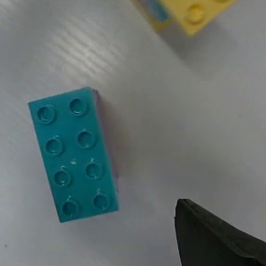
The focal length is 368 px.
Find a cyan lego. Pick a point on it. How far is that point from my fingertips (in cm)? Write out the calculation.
Where the fingertips would meet: at (75, 205), depth ≈ 14.9 cm
Cyan lego: at (74, 155), depth ≈ 18.0 cm
Forward = object depth - fingertip depth = 18.0 - 14.9 = 3.1 cm
Right of the fingertips ≈ -0.2 cm
Down from the fingertips ≈ -2.1 cm
Straight-line distance = √(forward² + right² + down²) = √(3.1² + (-0.2)² + (-2.1)²) = 3.7 cm
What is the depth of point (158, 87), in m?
0.246
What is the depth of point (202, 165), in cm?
25.3
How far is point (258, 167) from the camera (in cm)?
25.0
